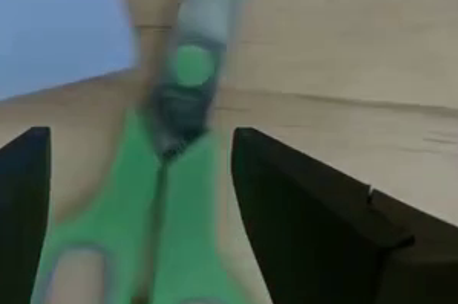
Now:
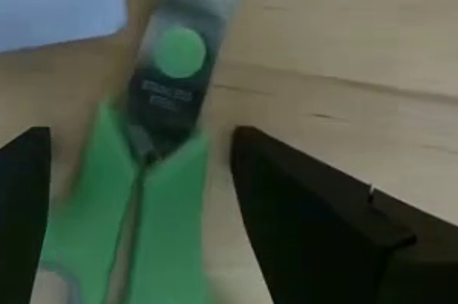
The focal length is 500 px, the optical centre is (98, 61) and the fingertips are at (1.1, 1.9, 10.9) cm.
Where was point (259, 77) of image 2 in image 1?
[245, 97]
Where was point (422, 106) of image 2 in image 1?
[373, 112]
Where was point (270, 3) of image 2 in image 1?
[250, 40]
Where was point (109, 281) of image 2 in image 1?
[139, 258]
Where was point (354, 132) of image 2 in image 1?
[325, 136]
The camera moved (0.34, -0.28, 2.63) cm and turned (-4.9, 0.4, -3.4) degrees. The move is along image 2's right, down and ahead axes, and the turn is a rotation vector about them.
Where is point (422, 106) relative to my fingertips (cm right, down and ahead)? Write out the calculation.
Same point in image 1: (373, 112)
Lens distortion: small
Without the rotation = (373, 112) rotated by (4.9, -0.4, 3.4) degrees = (365, 85)
Disparity in x = 365 − 422 = -57 px
Pixels from centre = 365 − 98 = 267 px
Depth = (focal length × move right − pixels from centre × move ahead) ÷ disparity = (500 × 0.34 − 267 × 2.63) ÷ (-57) = (170 − 702.21) ÷ (-57) = -532.21 ÷ (-57) = 9.3 cm
Right of the camera = (x − centre x) × depth ÷ focal length = (422 − 98) × 9.3 ÷ 500 = 6.0 cm
Down from the camera = (y − centre y) × depth ÷ focal length = (106 − 61) × 9.3 ÷ 500 = 0.8 cm
From the fingertips = (right, down, depth) − fingertips = (6.0, 0.8, 9.3) − (1.1, 1.9, 10.9) = (4.9, -1.1, -1.6) cm
Between the fingers? no
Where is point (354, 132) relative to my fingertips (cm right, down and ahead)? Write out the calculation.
Same point in image 1: (325, 136)
Lens distortion: small
Without the rotation = (325, 136) rotated by (4.9, -0.4, 3.4) degrees = (315, 106)
Disparity in x = 315 − 354 = -39 px
Pixels from centre = 315 − 98 = 217 px
Depth = (focal length × move right − pixels from centre × move ahead) ÷ disparity = (500 × 0.34 − 217 × 2.63) ÷ (-39) = (170 − 570.71) ÷ (-39) = -400.71 ÷ (-39) = 10.3 cm
Right of the camera = (x − centre x) × depth ÷ focal length = (354 − 98) × 10.3 ÷ 500 = 5.3 cm
Down from the camera = (y − centre y) × depth ÷ focal length = (132 − 61) × 10.3 ÷ 500 = 1.5 cm
From the fingertips = (right, down, depth) − fingertips = (5.3, 1.5, 10.3) − (1.1, 1.9, 10.9) = (4.2, -0.4, -0.6) cm
Between the fingers? maybe
